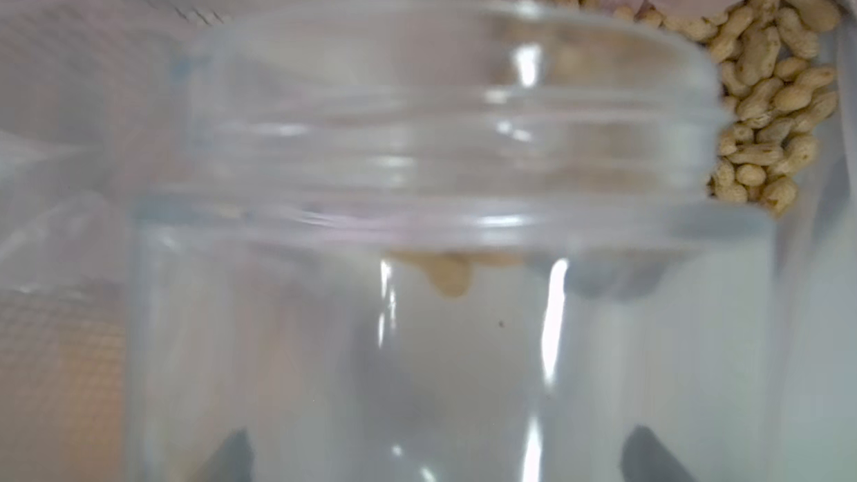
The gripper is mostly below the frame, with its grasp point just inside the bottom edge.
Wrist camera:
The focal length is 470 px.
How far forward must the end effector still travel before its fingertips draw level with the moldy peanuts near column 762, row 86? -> 0.151 m
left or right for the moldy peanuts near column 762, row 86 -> right
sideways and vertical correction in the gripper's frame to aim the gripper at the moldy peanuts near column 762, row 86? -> right 0.148 m and up 0.035 m
